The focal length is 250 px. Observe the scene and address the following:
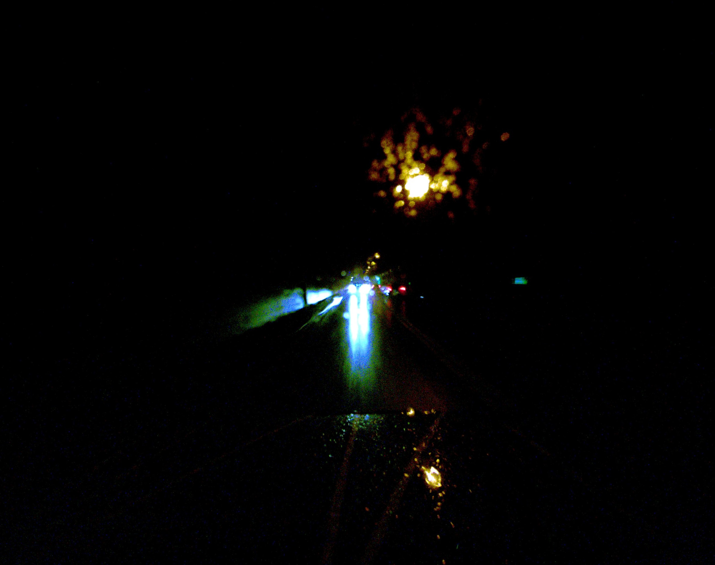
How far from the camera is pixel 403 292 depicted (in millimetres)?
22645

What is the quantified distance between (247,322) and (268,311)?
1815mm

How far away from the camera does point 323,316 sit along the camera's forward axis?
13.1 m

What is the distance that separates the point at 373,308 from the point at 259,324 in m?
8.74

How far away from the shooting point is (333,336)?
7.93 meters

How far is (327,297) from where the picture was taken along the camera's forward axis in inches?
972

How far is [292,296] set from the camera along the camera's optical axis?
1302 cm

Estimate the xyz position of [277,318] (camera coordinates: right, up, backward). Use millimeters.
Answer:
(-3266, -1342, -10088)

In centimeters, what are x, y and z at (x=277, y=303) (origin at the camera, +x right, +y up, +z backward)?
(-338, -74, -1038)

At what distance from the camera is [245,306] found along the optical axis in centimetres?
756

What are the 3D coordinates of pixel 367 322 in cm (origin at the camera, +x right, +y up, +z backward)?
(35, -153, -1031)

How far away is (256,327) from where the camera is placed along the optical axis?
7907 mm

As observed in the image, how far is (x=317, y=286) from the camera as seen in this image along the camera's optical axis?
20533 mm

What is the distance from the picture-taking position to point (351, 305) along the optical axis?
61.0 ft
